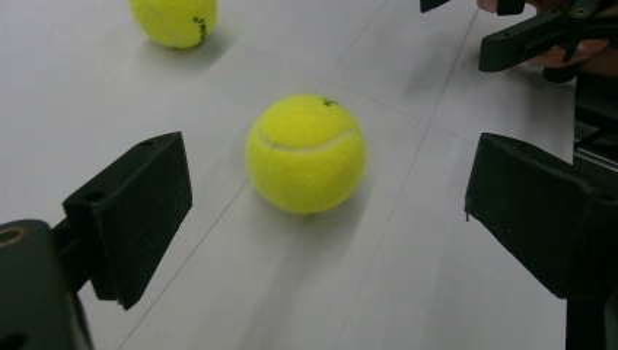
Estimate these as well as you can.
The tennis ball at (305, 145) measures 6 cm across.
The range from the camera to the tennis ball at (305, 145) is 15 cm.
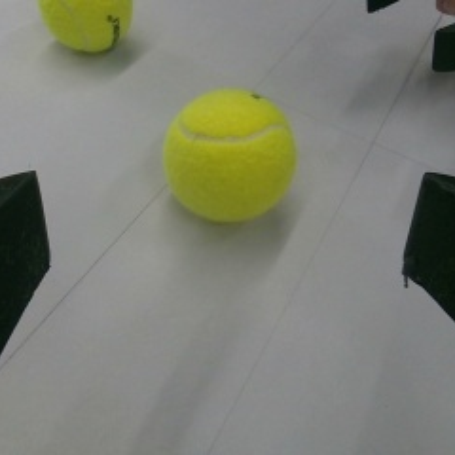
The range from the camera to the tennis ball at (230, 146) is 18 cm.
